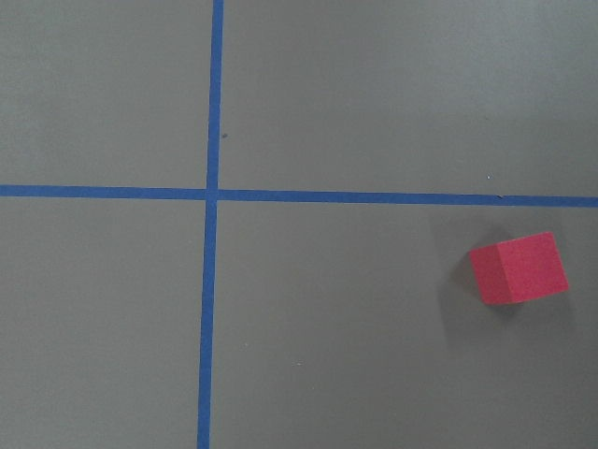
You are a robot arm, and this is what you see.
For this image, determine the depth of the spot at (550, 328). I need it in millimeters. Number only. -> 393
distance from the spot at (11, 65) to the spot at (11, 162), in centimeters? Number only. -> 9
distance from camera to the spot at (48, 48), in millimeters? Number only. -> 398
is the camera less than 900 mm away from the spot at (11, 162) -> Yes
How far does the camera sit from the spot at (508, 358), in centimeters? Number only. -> 39
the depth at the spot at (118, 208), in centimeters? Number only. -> 38
